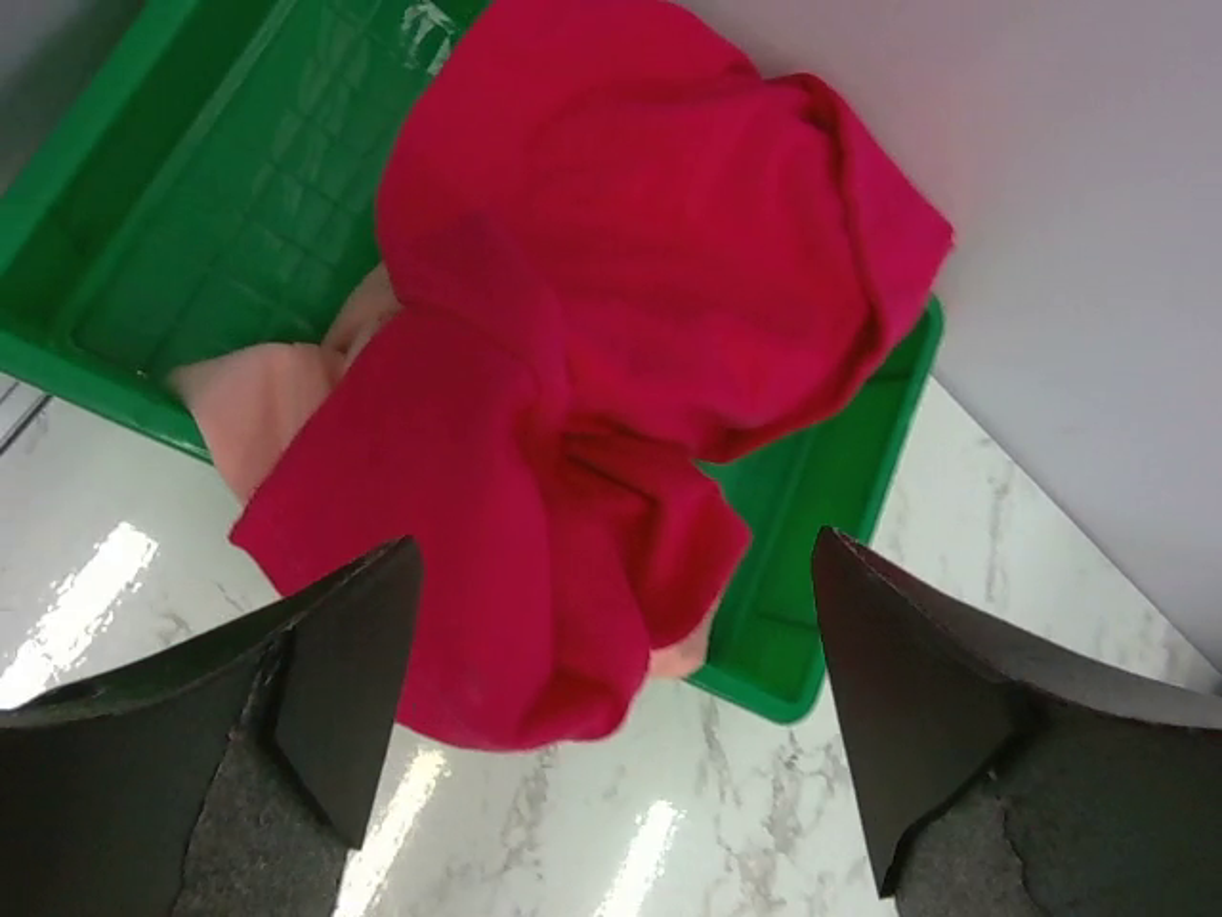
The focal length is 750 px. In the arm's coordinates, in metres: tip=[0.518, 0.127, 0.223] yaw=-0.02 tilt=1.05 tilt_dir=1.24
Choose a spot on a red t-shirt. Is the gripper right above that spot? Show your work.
Red t-shirt: at (611, 383)
Going straight down, the gripper lands at: (472, 546)
Error right in the picture ~ 0.053 m
Error up in the picture ~ 0.058 m
Picture right, in the arm's axes = (cos(yaw), sin(yaw)) = (cos(-0.02), sin(-0.02)) = (1.000, -0.020)
Picture up, in the arm's axes = (-sin(yaw), cos(yaw)) = (0.020, 1.000)
Move = error right * picture right + error up * picture up = 0.053 * (1.000, -0.020) + 0.058 * (0.020, 1.000) = (0.054, 0.057) m
Target = tip + move = (0.518, 0.127) + (0.054, 0.057) = (0.572, 0.184) m
Distance to move = sqrt(0.054**2 + 0.057**2) = 0.079 m
Lined up (within 0.02 m)? 0.079 >= 0.02, so no
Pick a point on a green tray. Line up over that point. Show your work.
Green tray: at (172, 230)
Going straight down, the gripper lands at: (472, 546)
Error right in the picture ~ -0.093 m
Error up in the picture ~ 0.122 m
Picture right, in the arm's axes = (cos(yaw), sin(yaw)) = (cos(-0.02), sin(-0.02)) = (1.000, -0.020)
Picture up, in the arm's axes = (-sin(yaw), cos(yaw)) = (0.020, 1.000)
Move = error right * picture right + error up * picture up = -0.093 * (1.000, -0.020) + 0.122 * (0.020, 1.000) = (-0.091, 0.124) m
Target = tip + move = (0.518, 0.127) + (-0.091, 0.124) = (0.427, 0.251) m
Distance to move = sqrt((-0.091)**2 + 0.124**2) = 0.154 m
Lined up to begin with (within 0.02 m)? 0.154 >= 0.02, so no
